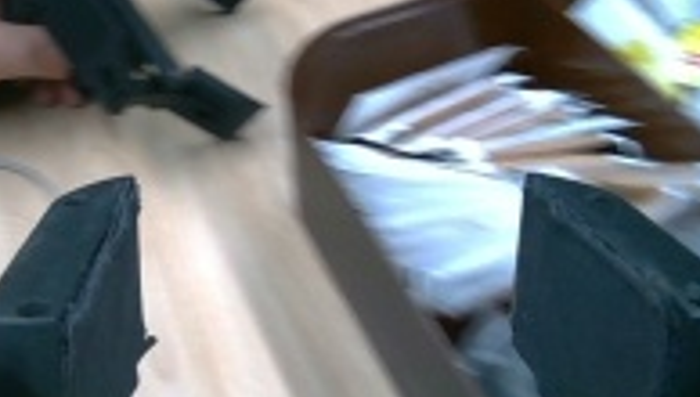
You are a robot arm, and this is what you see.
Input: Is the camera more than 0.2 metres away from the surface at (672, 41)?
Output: Yes.
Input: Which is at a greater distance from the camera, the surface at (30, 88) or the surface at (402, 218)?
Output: The surface at (30, 88).
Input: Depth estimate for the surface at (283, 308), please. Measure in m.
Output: 0.291 metres.
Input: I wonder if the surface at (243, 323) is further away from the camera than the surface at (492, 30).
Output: No.
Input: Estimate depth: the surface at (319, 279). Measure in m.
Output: 0.300 metres.
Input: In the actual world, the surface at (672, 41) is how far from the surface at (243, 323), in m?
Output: 0.205 metres.
